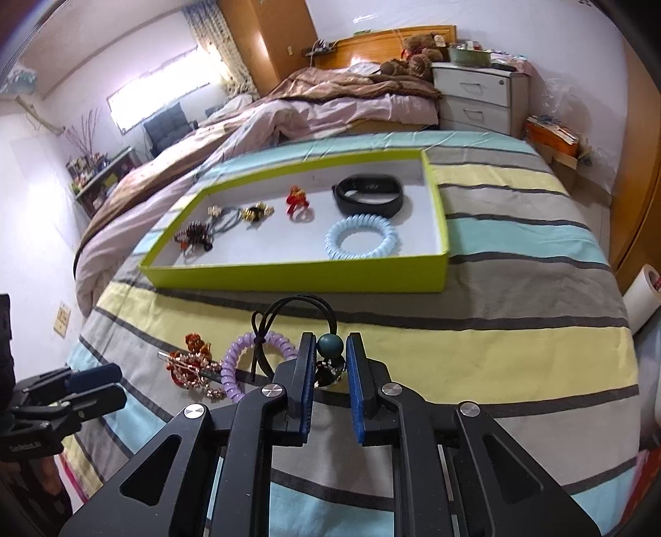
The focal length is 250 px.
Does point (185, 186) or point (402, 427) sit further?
point (185, 186)

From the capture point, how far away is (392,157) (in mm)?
230

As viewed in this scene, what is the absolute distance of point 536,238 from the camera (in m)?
0.151

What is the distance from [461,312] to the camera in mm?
137

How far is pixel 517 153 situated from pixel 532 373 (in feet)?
0.959

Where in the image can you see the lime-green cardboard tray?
(298, 279)

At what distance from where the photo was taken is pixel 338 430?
113 millimetres

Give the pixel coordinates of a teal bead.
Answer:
(329, 346)

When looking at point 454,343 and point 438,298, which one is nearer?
point 454,343

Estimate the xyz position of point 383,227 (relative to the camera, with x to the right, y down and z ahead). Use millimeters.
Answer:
(42, -38, 188)

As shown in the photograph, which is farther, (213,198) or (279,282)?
(213,198)

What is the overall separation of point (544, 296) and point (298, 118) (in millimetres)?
895

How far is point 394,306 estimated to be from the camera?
153 millimetres

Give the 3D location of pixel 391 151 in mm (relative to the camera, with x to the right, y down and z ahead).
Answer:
(63, -125, 227)

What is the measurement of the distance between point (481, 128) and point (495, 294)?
3.873 feet

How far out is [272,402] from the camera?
0.071m

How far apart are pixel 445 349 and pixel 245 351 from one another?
4.92 inches

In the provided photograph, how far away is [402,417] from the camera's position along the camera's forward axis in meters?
0.065

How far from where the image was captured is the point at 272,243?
0.223m
